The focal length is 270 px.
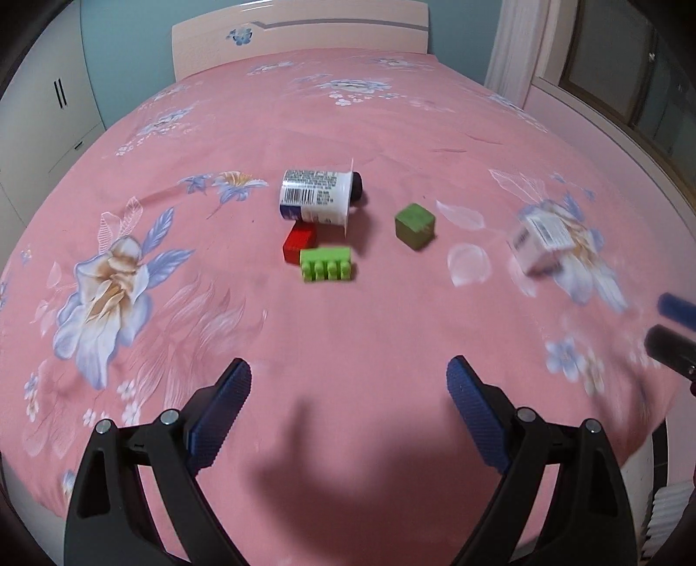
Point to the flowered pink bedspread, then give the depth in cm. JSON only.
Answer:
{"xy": [348, 112], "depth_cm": 46.6}

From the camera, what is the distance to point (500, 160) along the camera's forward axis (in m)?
0.37

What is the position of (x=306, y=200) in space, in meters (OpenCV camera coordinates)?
(-0.038, -0.075, 0.216)

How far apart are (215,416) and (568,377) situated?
240mm

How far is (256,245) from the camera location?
0.827 ft

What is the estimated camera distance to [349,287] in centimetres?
22.9

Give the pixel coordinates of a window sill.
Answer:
(610, 125)

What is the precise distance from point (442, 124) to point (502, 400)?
0.55m

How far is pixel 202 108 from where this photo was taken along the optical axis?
57.0 cm

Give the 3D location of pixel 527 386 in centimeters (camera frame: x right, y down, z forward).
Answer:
(13.2, 7.2, 15.8)

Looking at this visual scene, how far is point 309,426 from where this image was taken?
0.15 meters

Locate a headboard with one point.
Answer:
[300, 32]

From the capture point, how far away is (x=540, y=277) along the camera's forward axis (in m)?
0.23

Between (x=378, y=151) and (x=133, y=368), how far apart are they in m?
0.41

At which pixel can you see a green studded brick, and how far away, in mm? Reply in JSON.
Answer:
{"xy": [326, 263], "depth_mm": 225}

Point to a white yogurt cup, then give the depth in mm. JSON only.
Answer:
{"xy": [316, 197], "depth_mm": 215}

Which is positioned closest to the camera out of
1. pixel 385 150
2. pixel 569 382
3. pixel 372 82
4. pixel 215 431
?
pixel 215 431

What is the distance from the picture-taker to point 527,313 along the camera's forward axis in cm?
20.6

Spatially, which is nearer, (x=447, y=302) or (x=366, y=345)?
(x=366, y=345)

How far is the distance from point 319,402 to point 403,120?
51.4 centimetres

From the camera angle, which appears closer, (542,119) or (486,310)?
(486,310)

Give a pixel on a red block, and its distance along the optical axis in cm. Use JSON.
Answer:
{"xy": [298, 241], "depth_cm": 23.6}

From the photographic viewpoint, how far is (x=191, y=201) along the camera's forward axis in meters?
0.28
